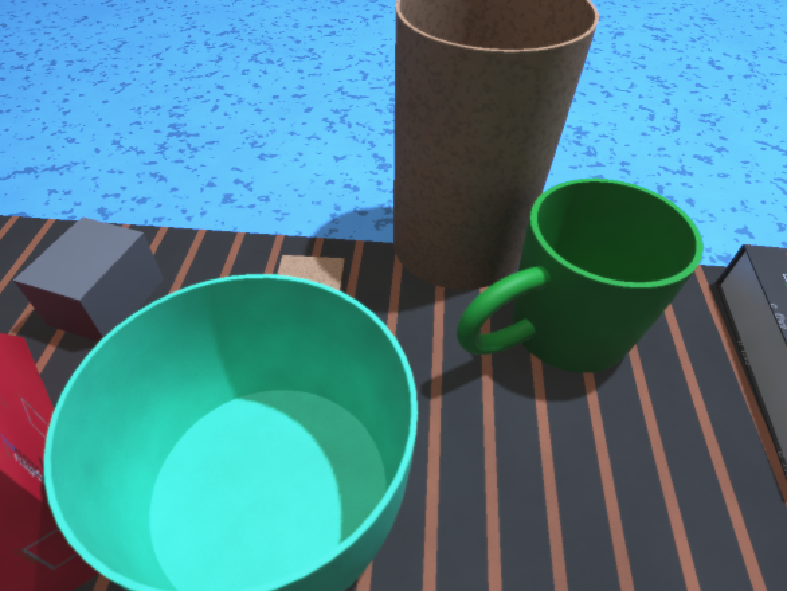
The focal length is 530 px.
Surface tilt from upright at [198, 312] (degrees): 1
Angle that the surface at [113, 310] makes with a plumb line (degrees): 0
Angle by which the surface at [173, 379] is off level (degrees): 84
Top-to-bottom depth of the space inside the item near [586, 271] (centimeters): 6.6
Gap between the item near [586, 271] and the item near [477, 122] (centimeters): 0.8
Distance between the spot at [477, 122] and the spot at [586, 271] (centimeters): 7.7
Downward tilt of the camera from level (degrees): 48
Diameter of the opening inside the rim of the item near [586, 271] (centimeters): 6.7
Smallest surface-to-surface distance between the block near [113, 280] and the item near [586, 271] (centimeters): 17.3
